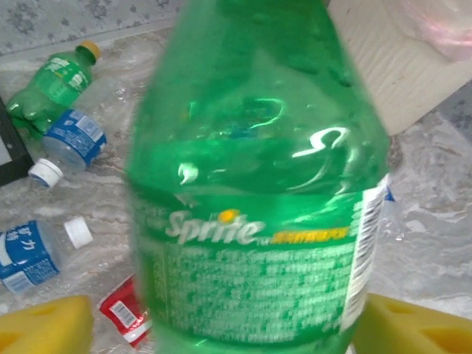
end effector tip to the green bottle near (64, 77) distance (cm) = 41.1
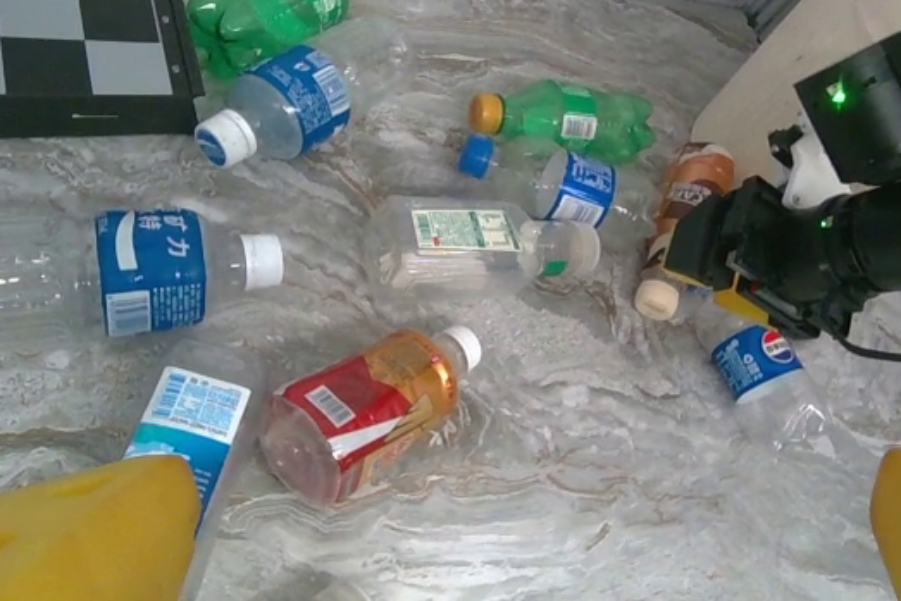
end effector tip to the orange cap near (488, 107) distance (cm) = 44.1
